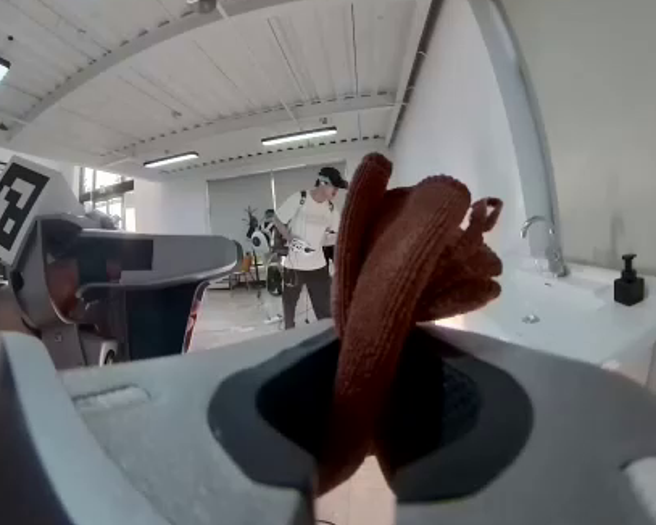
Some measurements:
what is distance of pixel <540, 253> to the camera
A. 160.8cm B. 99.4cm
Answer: B
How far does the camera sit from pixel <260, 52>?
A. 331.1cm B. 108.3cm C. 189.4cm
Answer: C
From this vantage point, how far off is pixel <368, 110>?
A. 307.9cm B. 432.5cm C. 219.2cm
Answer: A
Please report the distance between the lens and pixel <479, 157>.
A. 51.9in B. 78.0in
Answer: A
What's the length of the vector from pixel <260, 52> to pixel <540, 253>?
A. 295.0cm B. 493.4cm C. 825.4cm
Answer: A
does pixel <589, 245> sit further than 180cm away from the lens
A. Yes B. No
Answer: B
